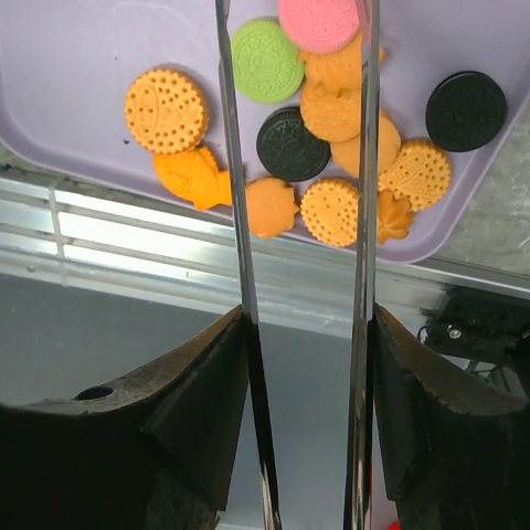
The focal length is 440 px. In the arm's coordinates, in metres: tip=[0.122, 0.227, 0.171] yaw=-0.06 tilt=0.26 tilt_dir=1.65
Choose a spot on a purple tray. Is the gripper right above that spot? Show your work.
Purple tray: pixel (55, 63)
Spot straight below the gripper: (327, 156)
Error right in the picture ≈ -0.159 m
Error up in the picture ≈ 0.052 m
Picture right, in the arm's axes = (cos(yaw), sin(yaw)) = (cos(-0.06), sin(-0.06)) = (0.998, -0.060)
Picture up, in the arm's axes = (-sin(yaw), cos(yaw)) = (0.060, 0.998)
Move = error right × picture right + error up × picture up = -0.159 × (0.998, -0.060) + 0.052 × (0.060, 0.998) = (-0.156, 0.061) m
Goal = tip + move = (0.122, 0.227) + (-0.156, 0.061) = (-0.034, 0.288) m
Length of the move = √((-0.156)² + 0.061²) = 0.168 m
Lined up (within 0.02 m)? 0.168 ≥ 0.02, so no
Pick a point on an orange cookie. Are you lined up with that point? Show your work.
Orange cookie: pixel (166, 105)
Spot straight below the gripper: (327, 156)
Error right in the picture ≈ -0.092 m
Error up in the picture ≈ 0.032 m
Picture right, in the arm's axes = (cos(yaw), sin(yaw)) = (cos(-0.06), sin(-0.06)) = (0.998, -0.060)
Picture up, in the arm's axes = (-sin(yaw), cos(yaw)) = (0.060, 0.998)
Move = error right × picture right + error up × picture up = -0.092 × (0.998, -0.060) + 0.032 × (0.060, 0.998) = (-0.090, 0.037) m
Goal = tip + move = (0.122, 0.227) + (-0.090, 0.037) = (0.032, 0.264) m
Length of the move = √((-0.090)² + 0.037²) = 0.097 m
Lined up (within 0.02 m)? 0.097 ≥ 0.02, so no
